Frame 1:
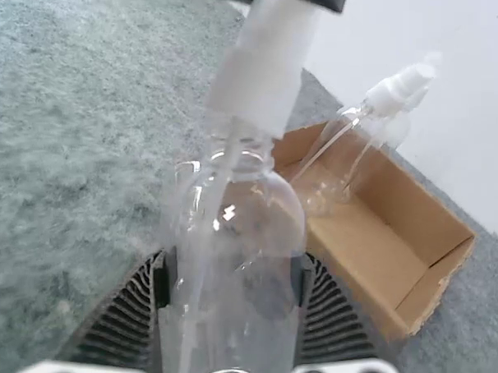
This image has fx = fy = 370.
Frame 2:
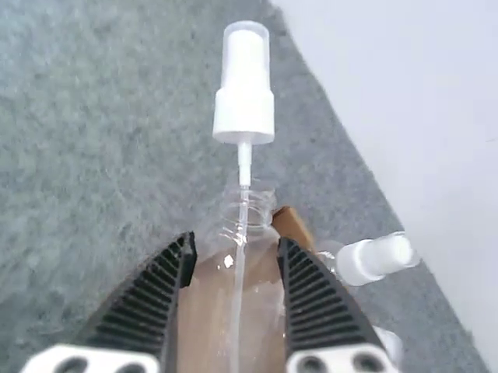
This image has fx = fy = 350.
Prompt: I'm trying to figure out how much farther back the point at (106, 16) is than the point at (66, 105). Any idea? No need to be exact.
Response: Estimated 2 inches.

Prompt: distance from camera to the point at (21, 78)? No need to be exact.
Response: I'd estimate 10 inches.

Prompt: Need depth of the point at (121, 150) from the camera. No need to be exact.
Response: Maybe 11 inches.

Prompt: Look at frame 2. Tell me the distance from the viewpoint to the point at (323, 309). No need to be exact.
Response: The camera is 4 inches from the point at (323, 309).

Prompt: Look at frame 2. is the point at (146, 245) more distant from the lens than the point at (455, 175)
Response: No.

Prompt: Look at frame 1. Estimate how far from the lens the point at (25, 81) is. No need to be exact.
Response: About 11 inches from the camera.

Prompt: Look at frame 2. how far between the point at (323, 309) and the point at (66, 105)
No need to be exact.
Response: roughly 10 inches

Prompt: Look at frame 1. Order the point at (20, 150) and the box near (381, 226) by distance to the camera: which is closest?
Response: The point at (20, 150), I think.

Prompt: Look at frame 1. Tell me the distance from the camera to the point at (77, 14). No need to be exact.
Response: Roughly 15 inches from the viewpoint.

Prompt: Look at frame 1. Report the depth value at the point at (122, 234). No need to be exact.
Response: 9 inches from the camera.

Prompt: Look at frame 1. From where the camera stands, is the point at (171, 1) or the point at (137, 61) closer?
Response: The point at (137, 61) is nearer the lens.

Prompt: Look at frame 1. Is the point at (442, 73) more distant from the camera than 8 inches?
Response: Yes.

